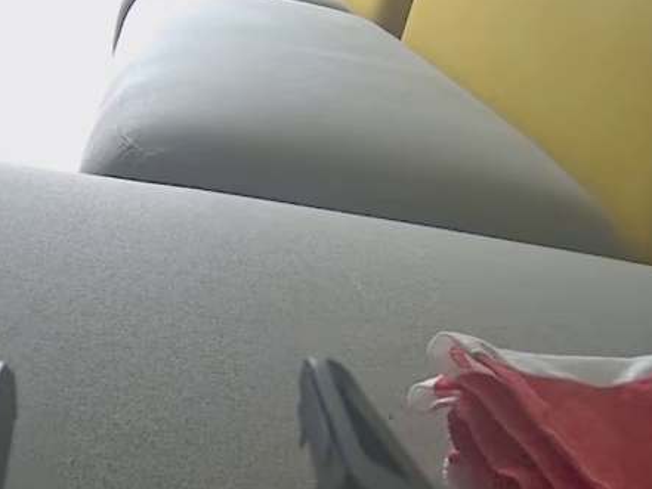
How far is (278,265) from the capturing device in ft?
1.388

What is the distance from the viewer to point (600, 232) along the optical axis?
812 millimetres

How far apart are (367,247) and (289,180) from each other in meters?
0.262

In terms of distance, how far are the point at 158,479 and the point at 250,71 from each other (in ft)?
2.261

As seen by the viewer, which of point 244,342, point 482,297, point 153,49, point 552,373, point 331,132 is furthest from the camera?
point 153,49

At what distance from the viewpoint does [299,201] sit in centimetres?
72.9

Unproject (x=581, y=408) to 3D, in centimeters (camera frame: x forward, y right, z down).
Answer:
(27.8, 8.8, 5.8)

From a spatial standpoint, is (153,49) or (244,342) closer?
(244,342)

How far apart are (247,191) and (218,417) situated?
440 mm

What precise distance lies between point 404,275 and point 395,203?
30.5 centimetres

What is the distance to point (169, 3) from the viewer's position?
3.844 ft

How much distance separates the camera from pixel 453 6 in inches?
52.71

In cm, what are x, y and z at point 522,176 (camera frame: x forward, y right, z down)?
(81.5, 19.7, -7.0)

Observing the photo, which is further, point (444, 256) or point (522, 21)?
point (522, 21)

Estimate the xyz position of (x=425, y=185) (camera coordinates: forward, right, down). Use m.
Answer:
(0.767, 0.095, -0.059)

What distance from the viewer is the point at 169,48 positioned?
926 millimetres

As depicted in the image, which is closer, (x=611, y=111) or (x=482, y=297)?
(x=482, y=297)

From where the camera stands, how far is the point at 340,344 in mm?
363

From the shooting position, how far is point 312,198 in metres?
0.731

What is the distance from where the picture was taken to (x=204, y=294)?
37.5cm

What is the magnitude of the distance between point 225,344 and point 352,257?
0.467ft

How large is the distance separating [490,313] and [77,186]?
26.9 centimetres

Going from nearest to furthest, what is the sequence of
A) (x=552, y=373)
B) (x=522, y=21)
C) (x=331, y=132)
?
(x=552, y=373) → (x=331, y=132) → (x=522, y=21)
